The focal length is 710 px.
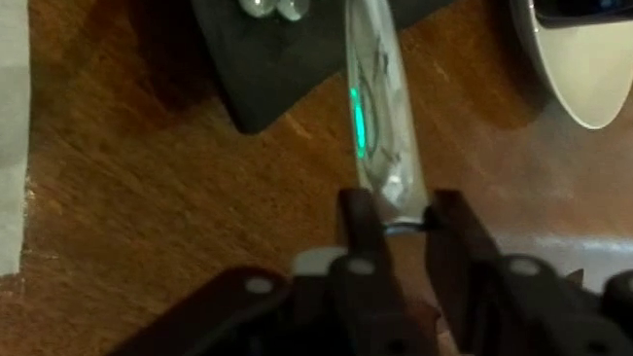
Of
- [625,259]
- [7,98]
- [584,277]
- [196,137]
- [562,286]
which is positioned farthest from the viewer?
[625,259]

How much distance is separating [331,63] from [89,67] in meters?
0.105

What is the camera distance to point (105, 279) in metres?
0.235

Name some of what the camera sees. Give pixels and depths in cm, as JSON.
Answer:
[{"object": "tray", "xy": [272, 72], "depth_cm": 26.8}, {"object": "smooth white plate", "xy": [588, 82], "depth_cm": 53.5}]

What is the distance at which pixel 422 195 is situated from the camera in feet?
0.539

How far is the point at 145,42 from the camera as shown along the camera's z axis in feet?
0.804

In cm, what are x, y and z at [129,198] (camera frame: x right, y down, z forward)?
(-6.4, 0.7, 24.1)

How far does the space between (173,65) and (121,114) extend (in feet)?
0.096

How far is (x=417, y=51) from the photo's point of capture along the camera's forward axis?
38.0 centimetres

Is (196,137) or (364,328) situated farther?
(196,137)

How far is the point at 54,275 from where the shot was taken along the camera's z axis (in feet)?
0.723

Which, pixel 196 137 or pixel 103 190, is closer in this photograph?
pixel 103 190

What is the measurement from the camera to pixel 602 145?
59.6cm

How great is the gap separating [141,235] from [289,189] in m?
0.078

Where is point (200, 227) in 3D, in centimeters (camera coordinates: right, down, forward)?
(-4.4, 1.8, 26.7)

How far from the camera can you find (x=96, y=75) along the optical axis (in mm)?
231

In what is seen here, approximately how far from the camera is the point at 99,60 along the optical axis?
0.759 feet

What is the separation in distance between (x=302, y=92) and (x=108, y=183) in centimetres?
8.4
